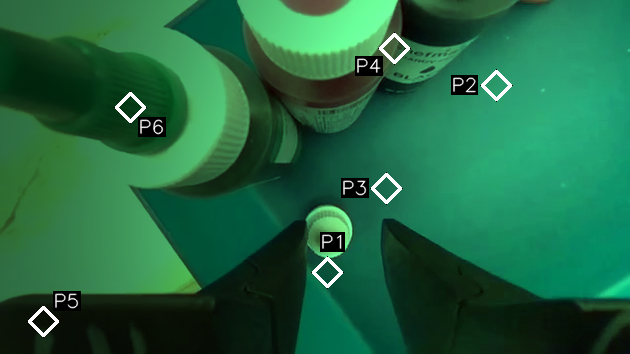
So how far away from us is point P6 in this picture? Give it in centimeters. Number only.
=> 4.1
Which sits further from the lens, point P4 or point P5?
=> point P4
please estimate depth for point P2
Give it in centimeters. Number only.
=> 14.0
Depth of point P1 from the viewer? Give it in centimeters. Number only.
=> 15.0
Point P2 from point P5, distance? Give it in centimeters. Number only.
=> 16.3
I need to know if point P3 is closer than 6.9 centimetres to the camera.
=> no
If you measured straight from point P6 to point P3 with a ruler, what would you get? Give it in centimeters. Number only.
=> 11.9
